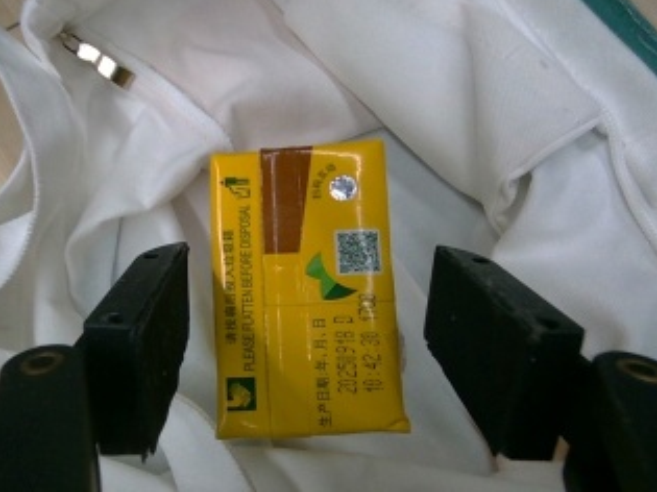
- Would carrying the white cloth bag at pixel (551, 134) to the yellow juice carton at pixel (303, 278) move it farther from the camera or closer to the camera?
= closer
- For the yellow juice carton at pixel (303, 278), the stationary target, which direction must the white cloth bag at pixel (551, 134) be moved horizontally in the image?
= left
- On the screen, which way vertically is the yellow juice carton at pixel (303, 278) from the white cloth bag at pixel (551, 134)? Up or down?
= down
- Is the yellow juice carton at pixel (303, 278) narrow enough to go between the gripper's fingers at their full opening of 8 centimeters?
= Yes.
